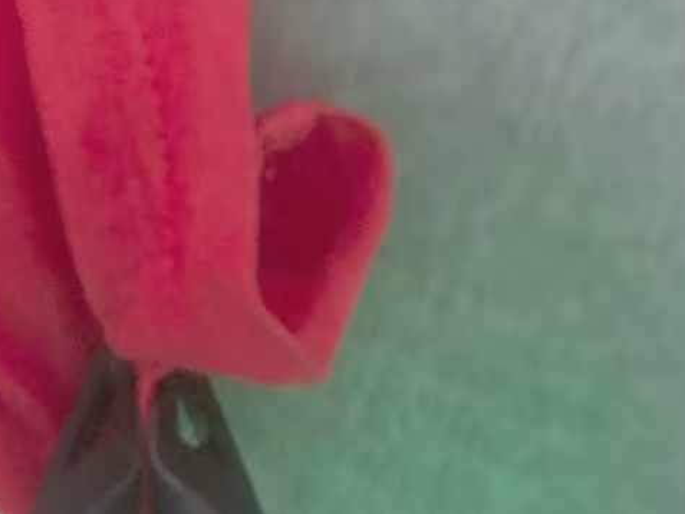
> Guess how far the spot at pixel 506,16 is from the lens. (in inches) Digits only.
3.5
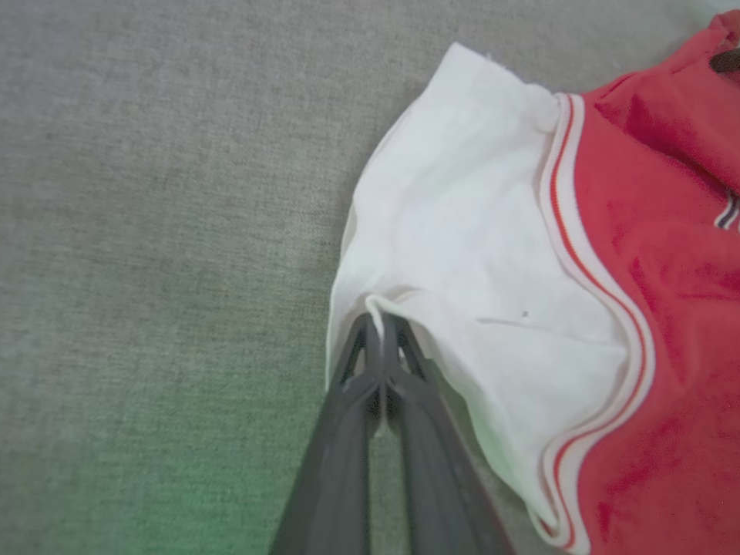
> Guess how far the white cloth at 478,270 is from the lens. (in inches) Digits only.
5.1
